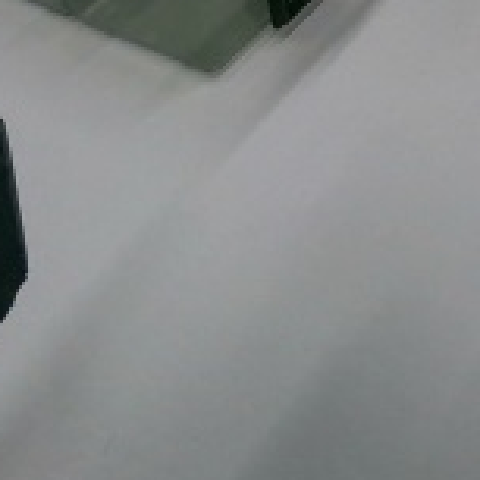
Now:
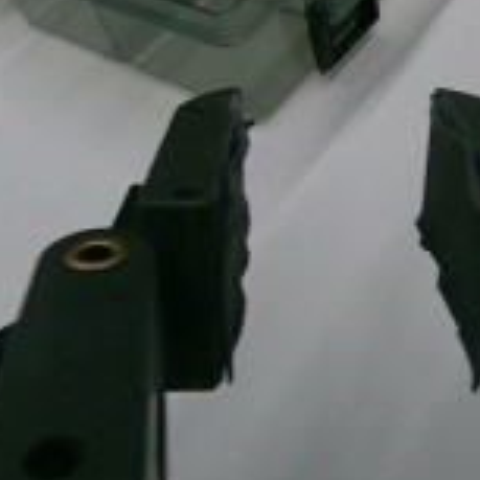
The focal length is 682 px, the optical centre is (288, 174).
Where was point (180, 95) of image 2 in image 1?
[128, 49]
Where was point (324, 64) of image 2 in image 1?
[279, 19]
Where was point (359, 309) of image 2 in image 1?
[309, 256]
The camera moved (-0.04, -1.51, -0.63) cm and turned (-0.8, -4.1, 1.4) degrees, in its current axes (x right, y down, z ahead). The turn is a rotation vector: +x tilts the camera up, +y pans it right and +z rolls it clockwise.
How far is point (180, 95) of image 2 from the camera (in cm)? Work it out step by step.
Same point in image 1: (128, 49)
Lens distortion: small
Without the rotation = (128, 49) rotated by (0.8, 4.1, -1.4) degrees = (175, 44)
Disparity in y = 44 - 95 = -51 px
Pixels from centre = 44 - 174 = -130 px
Depth = (focal length * move down - pixels from centre * move ahead) / disparity = (682 * (-1.51) - (-130) * (-0.63)) / (-51) = (-1029.82 - 81.9) / (-51) = -1111.72 / (-51) = 21.8 cm
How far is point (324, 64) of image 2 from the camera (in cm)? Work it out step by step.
Same point in image 1: (279, 19)
Lens distortion: small
Without the rotation = (279, 19) rotated by (0.8, 4.1, -1.4) degrees = (324, 8)
Disparity in y = 8 - 64 = -56 px
Pixels from centre = 8 - 174 = -166 px
Depth = (focal length * move down - pixels from centre * move ahead) / disparity = (682 * (-1.51) - (-166) * (-0.63)) / (-56) = (-1029.82 - 104.58) / (-56) = -1134.4 / (-56) = 20.3 cm
